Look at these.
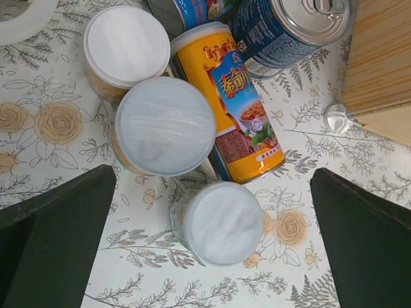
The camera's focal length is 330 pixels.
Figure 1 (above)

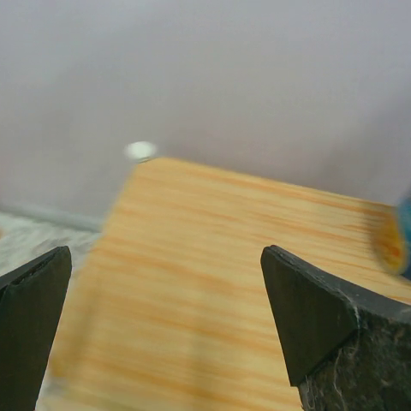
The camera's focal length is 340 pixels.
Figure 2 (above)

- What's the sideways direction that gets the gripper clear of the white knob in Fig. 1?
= left
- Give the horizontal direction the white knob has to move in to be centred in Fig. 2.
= right
